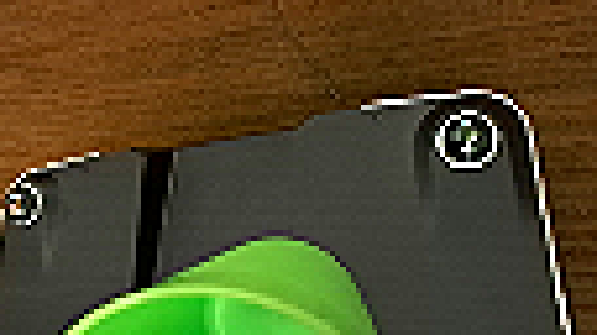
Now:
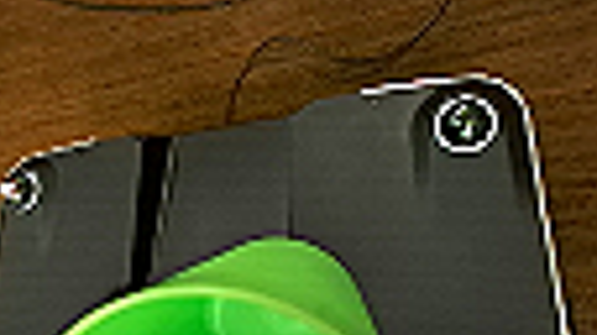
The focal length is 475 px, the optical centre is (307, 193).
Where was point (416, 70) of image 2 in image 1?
[416, 86]
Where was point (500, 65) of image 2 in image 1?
[507, 78]
